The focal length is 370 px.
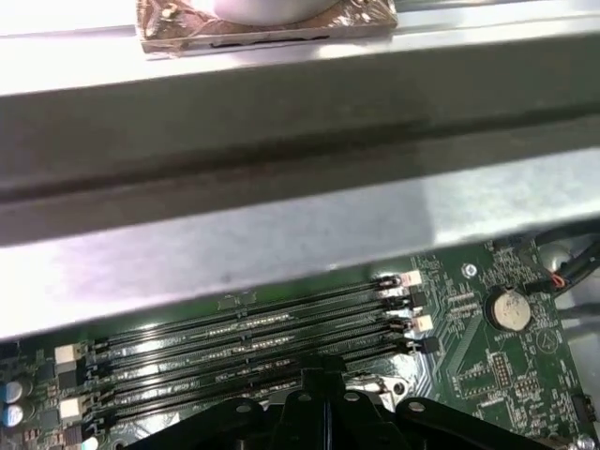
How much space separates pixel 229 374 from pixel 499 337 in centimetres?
13.7

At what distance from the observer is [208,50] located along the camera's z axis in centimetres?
22.1

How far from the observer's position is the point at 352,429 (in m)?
0.092

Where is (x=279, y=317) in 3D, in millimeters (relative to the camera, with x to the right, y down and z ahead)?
(-9, 41, 175)

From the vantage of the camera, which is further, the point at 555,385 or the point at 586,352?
the point at 586,352

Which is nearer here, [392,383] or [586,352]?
[392,383]

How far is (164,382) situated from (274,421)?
7.9 cm

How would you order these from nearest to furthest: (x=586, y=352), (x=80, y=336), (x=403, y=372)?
(x=80, y=336), (x=403, y=372), (x=586, y=352)

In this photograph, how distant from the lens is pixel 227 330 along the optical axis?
6.74 inches

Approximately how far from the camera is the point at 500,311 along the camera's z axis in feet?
0.610

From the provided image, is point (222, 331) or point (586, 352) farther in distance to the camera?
point (586, 352)

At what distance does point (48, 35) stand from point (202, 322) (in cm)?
18.7

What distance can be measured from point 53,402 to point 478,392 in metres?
0.196

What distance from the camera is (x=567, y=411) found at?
0.187 meters

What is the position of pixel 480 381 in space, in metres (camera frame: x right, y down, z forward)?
(0.091, 0.075, 0.184)

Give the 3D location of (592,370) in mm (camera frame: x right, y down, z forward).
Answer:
(165, 79, 207)

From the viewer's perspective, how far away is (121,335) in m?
0.164

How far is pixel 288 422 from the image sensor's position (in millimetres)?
94

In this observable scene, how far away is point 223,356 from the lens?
16.9 centimetres

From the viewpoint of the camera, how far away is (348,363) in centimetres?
17.4

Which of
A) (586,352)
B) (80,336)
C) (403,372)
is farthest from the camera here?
(586,352)

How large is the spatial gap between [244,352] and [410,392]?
0.082m

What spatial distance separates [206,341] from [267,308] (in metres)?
0.031
